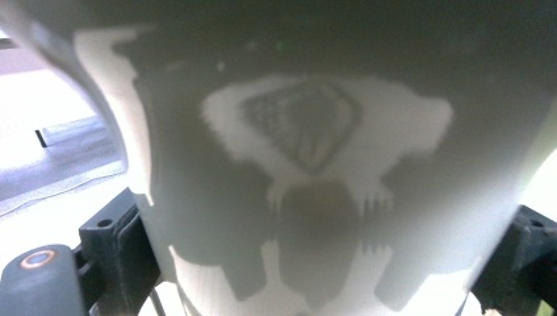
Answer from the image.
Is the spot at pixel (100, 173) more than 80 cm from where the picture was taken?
Yes
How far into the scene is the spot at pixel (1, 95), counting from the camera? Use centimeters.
About 113.1 cm
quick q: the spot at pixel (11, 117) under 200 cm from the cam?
Yes
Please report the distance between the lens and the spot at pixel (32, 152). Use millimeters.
About 1740 mm
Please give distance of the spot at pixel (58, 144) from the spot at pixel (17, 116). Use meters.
About 0.728 m
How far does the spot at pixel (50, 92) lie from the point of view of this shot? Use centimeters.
About 123.2 cm
